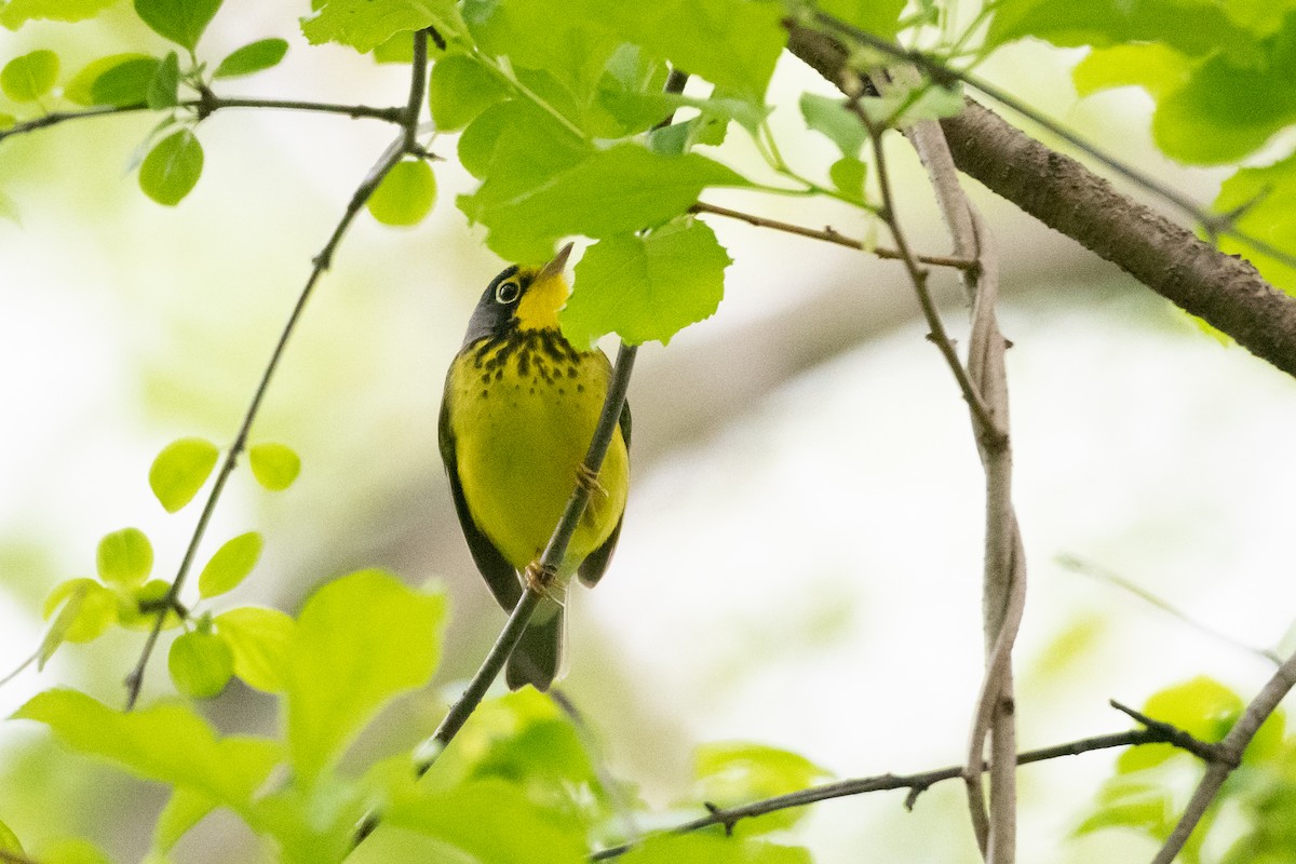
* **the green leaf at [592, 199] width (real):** 4.2 cm.
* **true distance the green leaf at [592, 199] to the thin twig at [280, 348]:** 19.4 cm.
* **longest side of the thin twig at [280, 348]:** 22.0 cm.
